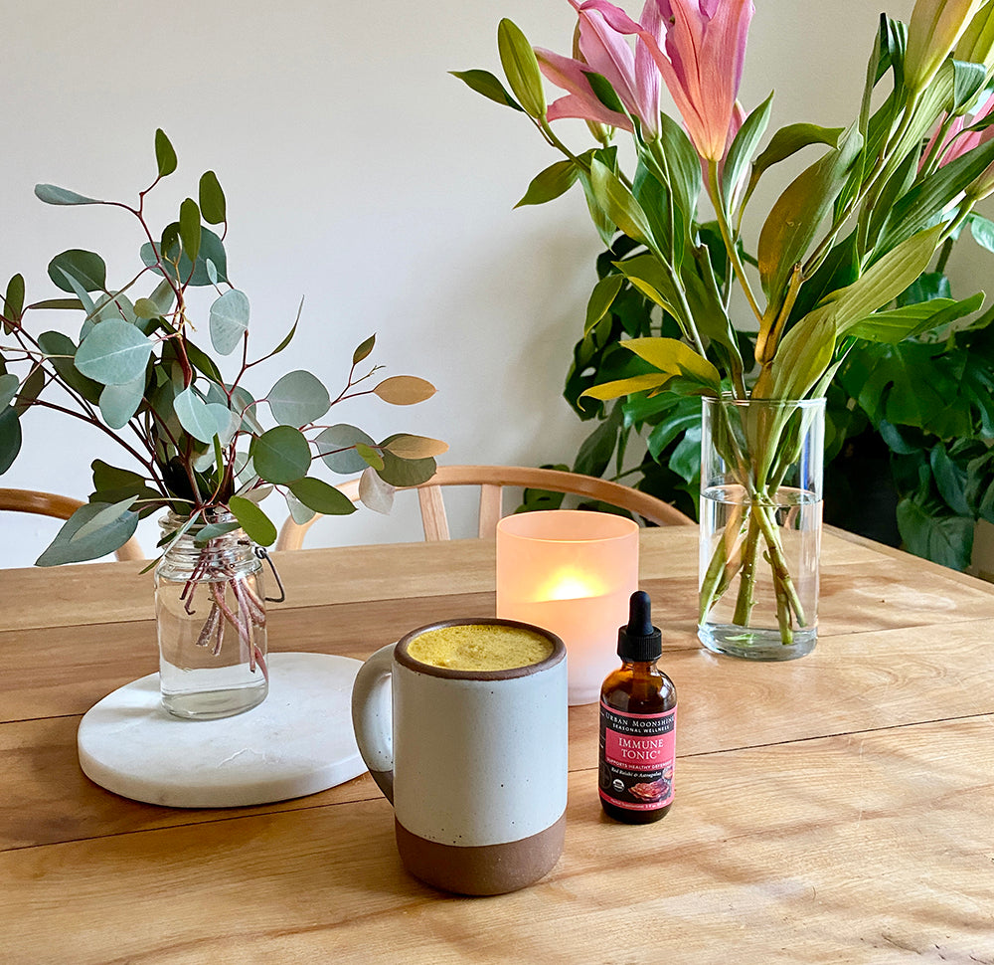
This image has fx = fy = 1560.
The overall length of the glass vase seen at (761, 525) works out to 17 cm.
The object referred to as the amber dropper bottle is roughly 12 cm long.
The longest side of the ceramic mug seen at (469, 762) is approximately 13 cm.
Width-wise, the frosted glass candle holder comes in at 9 cm.
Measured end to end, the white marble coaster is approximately 15 cm.
